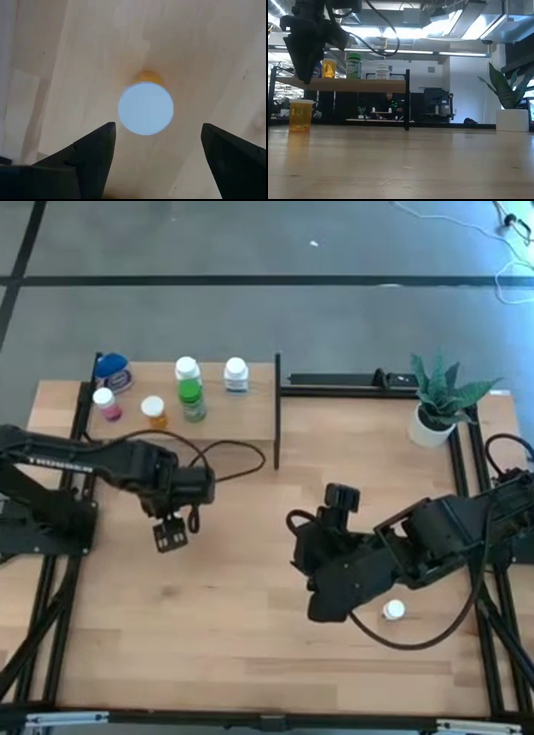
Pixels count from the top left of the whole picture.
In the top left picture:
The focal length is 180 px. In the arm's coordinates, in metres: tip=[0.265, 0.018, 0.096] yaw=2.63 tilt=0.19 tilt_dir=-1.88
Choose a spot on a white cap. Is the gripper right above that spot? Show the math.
White cap: pixel (146, 107)
Spot straight below the gripper: (157, 116)
Error right in the image ≈ -0.009 m
Error up in the image ≈ 0.006 m
Image right, in the arm's axes = (cos(yaw), sin(yaw)) = (cos(2.63), sin(2.63)) = (-0.872, 0.490)
Image up, in the arm's axes = (-sin(yaw), cos(yaw)) = (-0.490, -0.872)
Move = error right × image right + error up × image up = -0.009 × (-0.872, 0.490) + 0.006 × (-0.490, -0.872) = (0.005, -0.010) m
Target = tip + move = (0.265, 0.018) + (0.005, -0.010) = (0.270, 0.008) m
Length of the move = √(0.005² + (-0.010)²) = 0.011 m
Lined up (within 0.02 m)? 0.011 < 0.02, so yes
